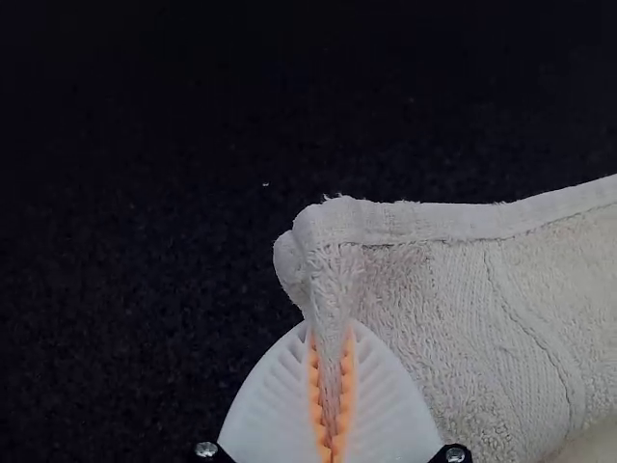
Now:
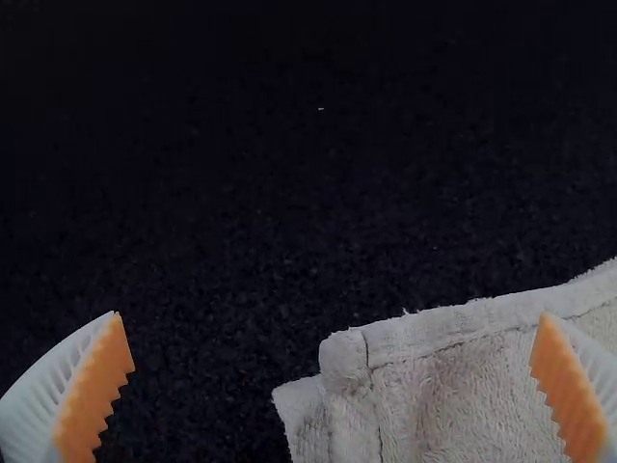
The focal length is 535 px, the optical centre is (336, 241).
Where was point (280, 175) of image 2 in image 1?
[221, 267]
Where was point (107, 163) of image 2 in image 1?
[41, 236]
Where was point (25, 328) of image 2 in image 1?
out of view
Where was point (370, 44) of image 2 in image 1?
[320, 103]
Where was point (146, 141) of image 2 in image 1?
[80, 213]
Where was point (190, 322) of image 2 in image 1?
[139, 429]
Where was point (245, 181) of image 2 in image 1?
[185, 273]
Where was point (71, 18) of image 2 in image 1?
out of view
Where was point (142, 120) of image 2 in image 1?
[75, 185]
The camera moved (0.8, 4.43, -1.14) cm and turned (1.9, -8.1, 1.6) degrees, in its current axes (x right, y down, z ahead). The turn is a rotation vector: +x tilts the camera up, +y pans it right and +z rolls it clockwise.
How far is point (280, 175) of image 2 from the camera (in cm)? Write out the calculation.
In image 1: (221, 267)
Lens distortion: small
Without the rotation = (221, 267) rotated by (-1.9, 8.1, -1.6) degrees = (299, 286)
Disparity in y = 286 - 175 = 111 px
Pixels from centre = 286 - 241 = 45 px
Depth = (focal length * move down - pixels from centre * move ahead) / disparity = (535 * 4.43 - 45 * (-1.14)) / 111 = (2370.05 - (-51.3)) / 111 = 2421.35 / 111 = 21.8 cm
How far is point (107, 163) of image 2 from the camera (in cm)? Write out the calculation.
In image 1: (41, 236)
Lens distortion: too large to triangulate
Depth: about 22.5 cm
